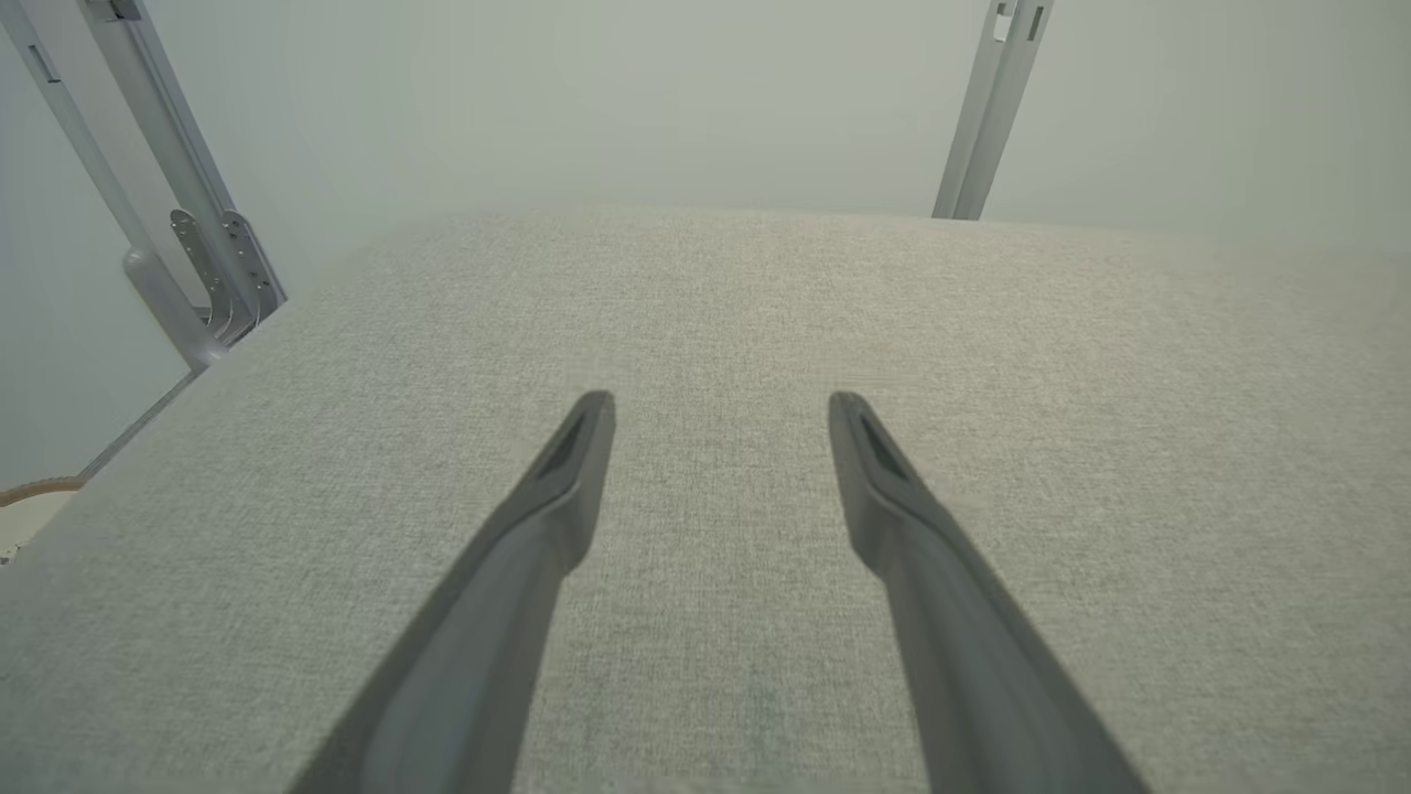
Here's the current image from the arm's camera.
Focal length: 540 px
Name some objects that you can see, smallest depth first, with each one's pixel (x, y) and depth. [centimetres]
grey metal frame: [137, 61]; 58.0 cm
grey metal frame: [1012, 32]; 61.1 cm
grey metal frame: [152, 281]; 63.1 cm

